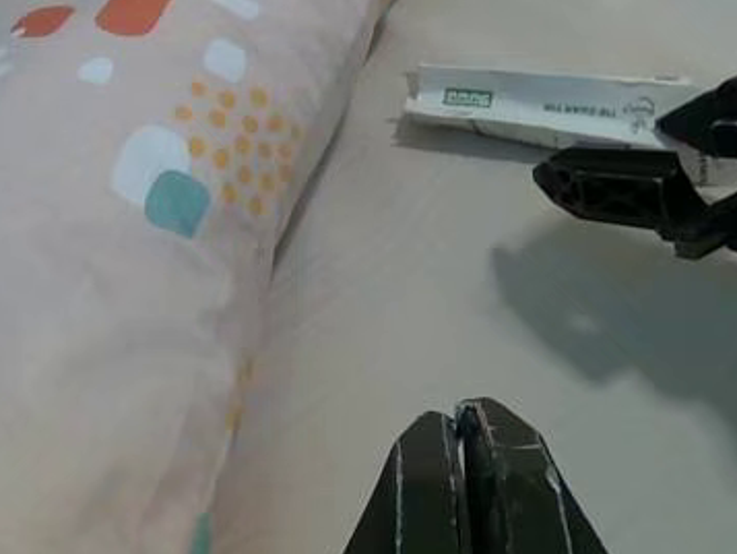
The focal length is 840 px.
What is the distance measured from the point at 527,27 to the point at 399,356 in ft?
0.708

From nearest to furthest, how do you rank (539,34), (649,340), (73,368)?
(73,368), (649,340), (539,34)

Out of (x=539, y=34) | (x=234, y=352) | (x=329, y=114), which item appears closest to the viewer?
(x=234, y=352)

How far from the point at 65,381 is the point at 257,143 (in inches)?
4.75

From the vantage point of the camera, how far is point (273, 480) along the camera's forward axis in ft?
1.047

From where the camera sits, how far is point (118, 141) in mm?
292

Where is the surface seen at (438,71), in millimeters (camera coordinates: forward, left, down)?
(416, -34, -99)

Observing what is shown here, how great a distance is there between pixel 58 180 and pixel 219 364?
79 millimetres

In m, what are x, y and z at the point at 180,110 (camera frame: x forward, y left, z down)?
(0.308, 0.067, -0.059)

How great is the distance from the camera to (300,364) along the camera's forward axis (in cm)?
35.2

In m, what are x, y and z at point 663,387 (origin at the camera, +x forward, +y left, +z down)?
(0.314, -0.112, 0.042)

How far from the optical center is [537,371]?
1.077ft

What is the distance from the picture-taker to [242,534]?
307 millimetres

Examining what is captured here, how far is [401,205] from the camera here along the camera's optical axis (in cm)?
39.8

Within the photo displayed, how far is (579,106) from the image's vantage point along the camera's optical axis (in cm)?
38.2

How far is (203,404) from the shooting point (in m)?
0.269

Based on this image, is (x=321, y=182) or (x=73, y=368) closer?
(x=73, y=368)

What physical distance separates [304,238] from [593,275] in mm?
134

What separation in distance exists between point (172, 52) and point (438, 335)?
0.150m

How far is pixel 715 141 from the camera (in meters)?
0.280

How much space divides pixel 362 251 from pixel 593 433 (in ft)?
0.444

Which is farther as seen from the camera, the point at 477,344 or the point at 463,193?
the point at 463,193

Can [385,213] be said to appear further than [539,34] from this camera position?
No
